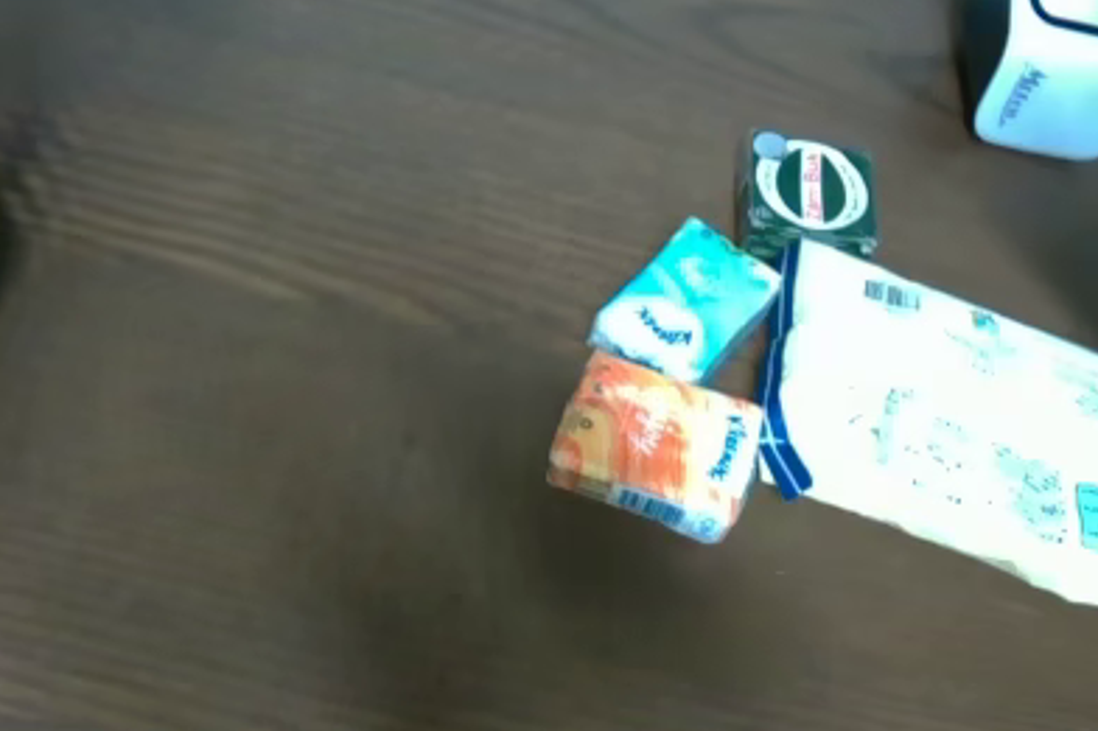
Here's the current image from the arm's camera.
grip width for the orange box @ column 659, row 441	7.3cm
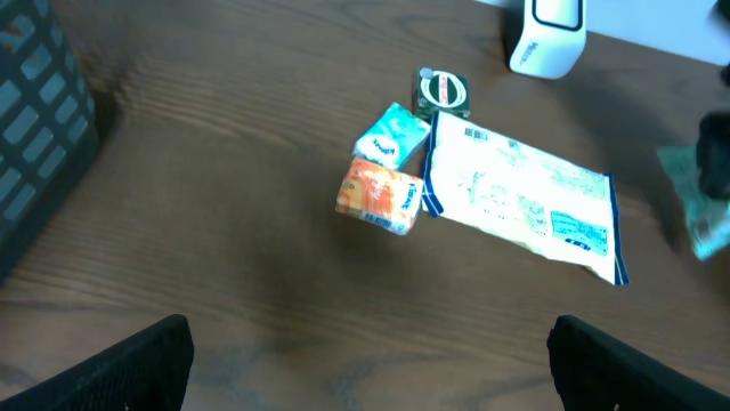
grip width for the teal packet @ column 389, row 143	4.8cm
